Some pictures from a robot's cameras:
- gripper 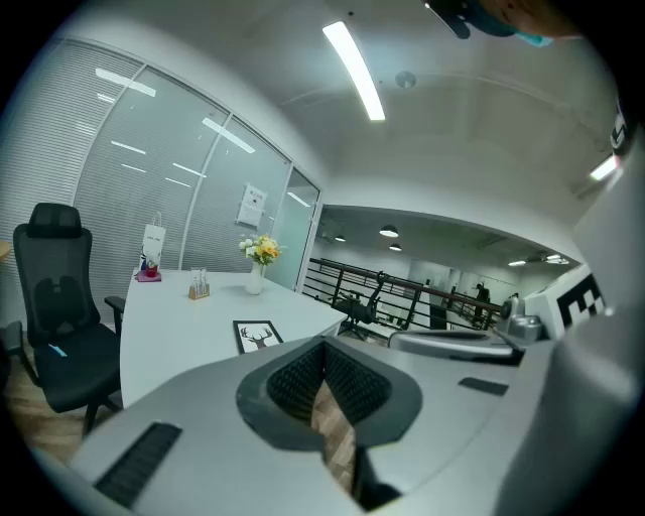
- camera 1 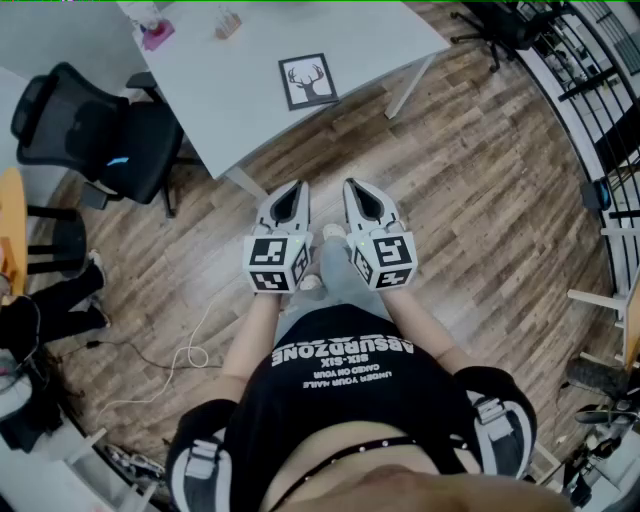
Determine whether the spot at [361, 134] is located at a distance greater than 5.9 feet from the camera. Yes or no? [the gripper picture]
Yes.

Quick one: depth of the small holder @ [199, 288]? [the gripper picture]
I'd say 2.0 feet.

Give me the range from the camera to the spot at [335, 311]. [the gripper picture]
Close to 3.0 feet.

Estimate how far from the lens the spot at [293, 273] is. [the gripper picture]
Estimated at 9.6 feet.

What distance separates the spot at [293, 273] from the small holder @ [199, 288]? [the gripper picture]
Somewhere around 7.6 feet.

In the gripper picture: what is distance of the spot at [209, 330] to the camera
The depth is 1.4 feet.

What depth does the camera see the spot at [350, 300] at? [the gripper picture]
6.9 feet.

